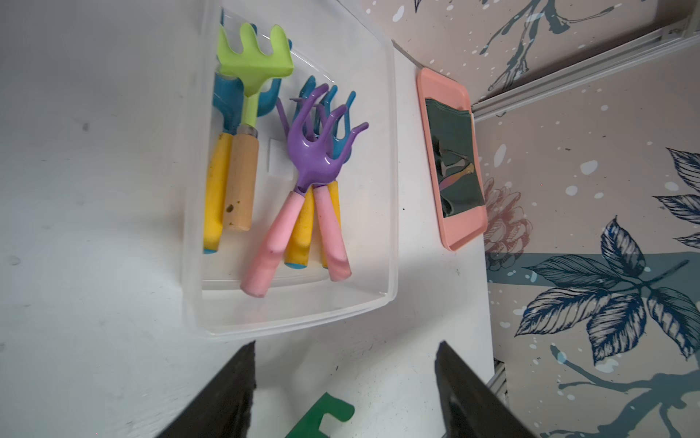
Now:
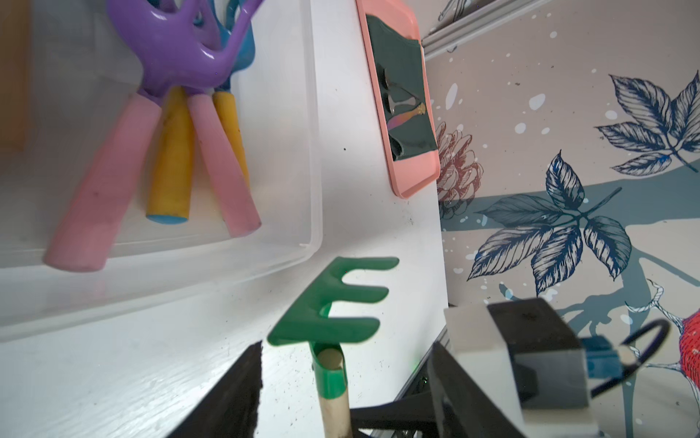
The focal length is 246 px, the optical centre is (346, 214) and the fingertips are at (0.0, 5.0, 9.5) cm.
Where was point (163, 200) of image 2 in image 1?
[296, 254]
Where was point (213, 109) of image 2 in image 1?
[328, 194]
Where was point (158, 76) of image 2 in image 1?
[304, 179]
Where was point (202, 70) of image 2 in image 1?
[326, 172]
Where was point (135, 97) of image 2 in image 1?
[293, 193]
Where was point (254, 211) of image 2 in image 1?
[347, 264]
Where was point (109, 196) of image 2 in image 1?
[276, 253]
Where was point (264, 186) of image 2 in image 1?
[350, 241]
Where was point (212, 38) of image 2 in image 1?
[329, 146]
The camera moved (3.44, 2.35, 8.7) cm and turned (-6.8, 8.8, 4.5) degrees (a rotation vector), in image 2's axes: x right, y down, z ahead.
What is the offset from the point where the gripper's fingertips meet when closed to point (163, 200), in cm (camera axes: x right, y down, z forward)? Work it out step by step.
In image 1: (296, 254)
Lens distortion: small
With the camera's turn undone = (296, 254) rotated by (6.8, -8.8, -4.5) degrees = (258, 231)
Parallax in x = 258 − 163 = 95 px
Pixels from centre = 258 − 346 = -88 px
Depth = (focal length × move right − pixels from centre × move ahead) / parallax = (246 × 3.44 − (-88) × 8.7) / 95 = (846.24 − (-765.6)) / 95 = 1611.84 / 95 = 17.0 cm
Right of the camera = (x − centre x) × depth / focal length = (163 − 346) × 17.0 / 246 = -12.6 cm
Down from the camera = (y − centre y) × depth / focal length = (200 − 214) × 17.0 / 246 = -1.0 cm
From the fingertips = (right, down, depth) − fingertips = (-12.6, -1.0, 17.0) − (0.0, 5.0, 9.5) = (-12.6, -6.0, 7.5) cm
Between the fingers? no
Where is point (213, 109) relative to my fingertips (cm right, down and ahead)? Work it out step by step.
In image 1: (328, 194)
Lens distortion: small
With the camera's turn undone = (328, 194) rotated by (6.8, -8.8, -4.5) degrees = (286, 166)
Parallax in x = 286 − 213 = 73 px
Pixels from centre = 286 − 346 = -60 px
Depth = (focal length × move right − pixels from centre × move ahead) / parallax = (246 × 3.44 − (-60) × 8.7) / 73 = (846.24 − (-522)) / 73 = 1368.24 / 73 = 18.7 cm
Right of the camera ≈ -10.0 cm
Down from the camera ≈ -7.5 cm
From the fingertips = (right, down, depth) − fingertips = (-10.0, -7.5, 18.7) − (0.0, 5.0, 9.5) = (-10.0, -12.5, 9.2) cm
Between the fingers? no
